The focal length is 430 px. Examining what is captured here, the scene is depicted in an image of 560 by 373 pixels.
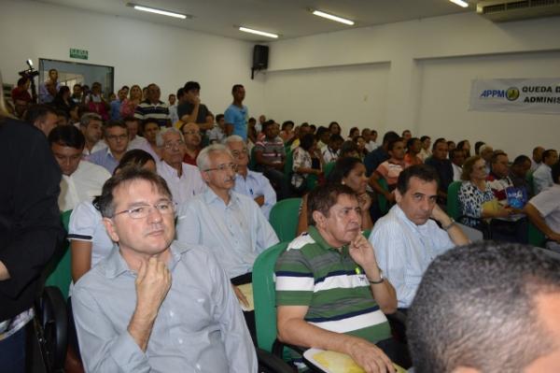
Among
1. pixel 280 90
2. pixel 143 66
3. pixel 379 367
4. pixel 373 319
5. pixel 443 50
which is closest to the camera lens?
pixel 379 367

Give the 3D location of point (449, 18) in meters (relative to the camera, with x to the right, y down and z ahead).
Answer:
(3.58, -3.55, 9.14)

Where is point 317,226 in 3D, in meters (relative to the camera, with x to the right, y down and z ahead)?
(0.18, 0.19, 2.07)

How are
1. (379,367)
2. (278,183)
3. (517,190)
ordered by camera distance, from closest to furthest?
(379,367)
(517,190)
(278,183)

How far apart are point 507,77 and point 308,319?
8.56 metres

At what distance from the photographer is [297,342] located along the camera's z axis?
67.6 inches

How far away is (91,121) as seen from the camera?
4.75 meters

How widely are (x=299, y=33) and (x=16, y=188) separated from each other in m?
11.9

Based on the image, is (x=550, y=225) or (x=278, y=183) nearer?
(x=550, y=225)

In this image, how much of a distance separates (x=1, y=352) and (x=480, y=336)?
1312 mm

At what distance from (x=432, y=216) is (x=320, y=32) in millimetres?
10185

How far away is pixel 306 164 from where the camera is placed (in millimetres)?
6426

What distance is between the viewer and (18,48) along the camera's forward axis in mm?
9961

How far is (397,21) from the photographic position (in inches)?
401

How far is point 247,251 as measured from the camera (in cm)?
270

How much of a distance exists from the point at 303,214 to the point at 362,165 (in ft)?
2.43

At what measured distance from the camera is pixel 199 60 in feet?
42.1

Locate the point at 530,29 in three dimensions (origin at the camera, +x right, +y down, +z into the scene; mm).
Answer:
(4623, -2893, 7973)

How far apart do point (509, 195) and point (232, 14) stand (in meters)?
7.74

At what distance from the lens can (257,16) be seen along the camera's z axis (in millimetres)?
10297

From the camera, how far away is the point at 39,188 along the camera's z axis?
1212 mm

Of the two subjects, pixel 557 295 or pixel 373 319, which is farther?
pixel 373 319

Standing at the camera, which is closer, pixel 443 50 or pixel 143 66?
pixel 443 50
